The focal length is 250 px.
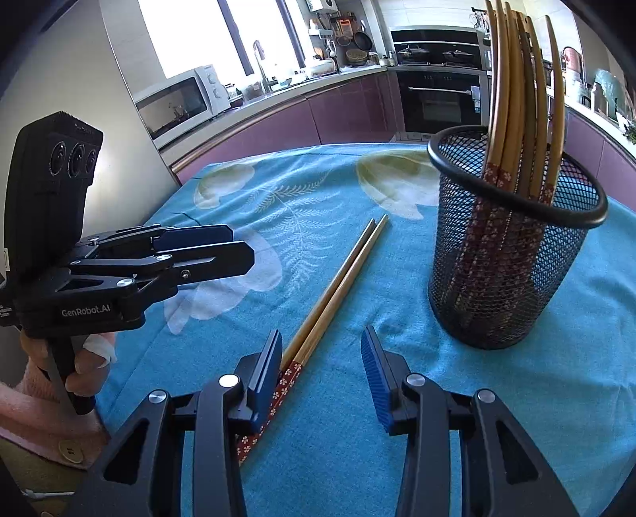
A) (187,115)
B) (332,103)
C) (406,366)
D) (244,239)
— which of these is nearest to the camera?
(406,366)

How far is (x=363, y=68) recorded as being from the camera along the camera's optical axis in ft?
4.60

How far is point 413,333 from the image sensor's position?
0.440 ft

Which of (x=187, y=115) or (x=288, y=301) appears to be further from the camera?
(x=187, y=115)

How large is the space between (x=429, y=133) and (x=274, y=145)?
179.2 cm

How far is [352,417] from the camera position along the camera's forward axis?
11.1 centimetres

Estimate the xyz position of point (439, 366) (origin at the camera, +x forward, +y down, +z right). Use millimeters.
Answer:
(116, 50, 66)

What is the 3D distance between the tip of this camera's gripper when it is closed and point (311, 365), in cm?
2.0

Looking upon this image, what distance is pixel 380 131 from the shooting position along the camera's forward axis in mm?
1744

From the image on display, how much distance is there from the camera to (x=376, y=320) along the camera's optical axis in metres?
0.15

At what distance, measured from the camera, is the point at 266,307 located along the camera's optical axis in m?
0.18

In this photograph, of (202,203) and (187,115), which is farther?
(187,115)

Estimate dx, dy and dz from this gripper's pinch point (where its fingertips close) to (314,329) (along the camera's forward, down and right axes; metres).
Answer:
(0.019, -0.003, -0.004)

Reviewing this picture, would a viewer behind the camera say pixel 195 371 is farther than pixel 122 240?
Yes

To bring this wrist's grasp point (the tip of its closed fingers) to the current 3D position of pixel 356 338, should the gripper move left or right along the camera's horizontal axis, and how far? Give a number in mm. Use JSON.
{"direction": "right", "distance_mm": 21}

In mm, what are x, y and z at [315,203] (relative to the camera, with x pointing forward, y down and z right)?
(250, -75, -4)

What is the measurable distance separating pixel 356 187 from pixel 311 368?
0.639ft

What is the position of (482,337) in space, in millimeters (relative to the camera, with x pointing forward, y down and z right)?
(109, 34, 89)

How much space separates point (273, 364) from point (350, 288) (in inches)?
3.47

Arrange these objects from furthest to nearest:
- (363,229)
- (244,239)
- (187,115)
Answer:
(187,115), (244,239), (363,229)

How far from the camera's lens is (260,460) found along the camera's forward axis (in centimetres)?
10.4

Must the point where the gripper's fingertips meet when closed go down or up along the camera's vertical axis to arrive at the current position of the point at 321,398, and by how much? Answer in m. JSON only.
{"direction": "down", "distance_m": 0.031}

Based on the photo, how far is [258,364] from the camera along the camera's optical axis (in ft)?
0.29

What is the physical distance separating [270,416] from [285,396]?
1.5cm

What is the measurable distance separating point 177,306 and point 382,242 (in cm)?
19.3

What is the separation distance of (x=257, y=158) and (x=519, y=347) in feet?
1.37

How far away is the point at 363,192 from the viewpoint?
24.3 centimetres
